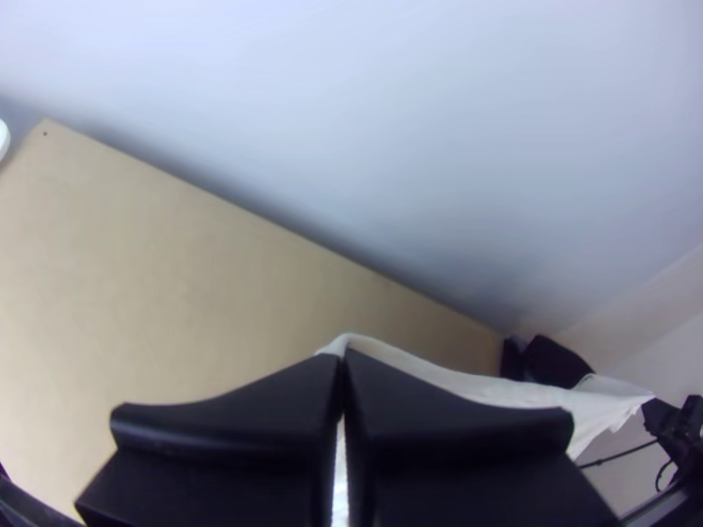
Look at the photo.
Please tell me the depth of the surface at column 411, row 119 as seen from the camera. Around 48.0 cm.
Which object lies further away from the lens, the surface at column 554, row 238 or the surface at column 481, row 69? The surface at column 554, row 238.
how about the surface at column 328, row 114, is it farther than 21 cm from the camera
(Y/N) Y.
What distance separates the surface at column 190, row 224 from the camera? Around 38.6 cm.
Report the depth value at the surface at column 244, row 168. Around 53.7 cm.
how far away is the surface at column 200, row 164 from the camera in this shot Around 52.2 cm.
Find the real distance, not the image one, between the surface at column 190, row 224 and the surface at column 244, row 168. Around 19.0 cm.
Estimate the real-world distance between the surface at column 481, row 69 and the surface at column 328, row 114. Around 24.3 cm.
